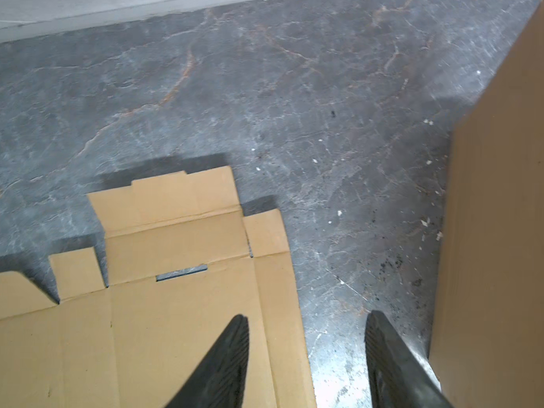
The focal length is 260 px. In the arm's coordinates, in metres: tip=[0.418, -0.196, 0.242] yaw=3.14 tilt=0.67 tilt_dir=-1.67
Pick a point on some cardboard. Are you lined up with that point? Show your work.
Cardboard: at (90, 361)
Where the gripper would land if it went straight down: (290, 266)
Offset right in the image ≈ -0.217 m
Offset up in the image ≈ -0.090 m
Image right, in the arm's axes = (cos(yaw), sin(yaw)) = (cos(3.14), sin(3.14)) = (-1.000, 0.002)
Image up, in the arm's axes = (-sin(yaw), cos(yaw)) = (-0.002, -1.000)
Move = offset right × image right + offset up × image up = -0.217 × (-1.000, 0.002) + (-0.090) × (-0.002, -1.000) = (0.217, 0.090) m
New position = tip + move = (0.418, -0.196) + (0.217, 0.090) = (0.635, -0.106) m
Length of the move = √(0.217² + 0.090²) = 0.235 m
Lined up (within 0.02 m)? 0.235 ≥ 0.02, so no
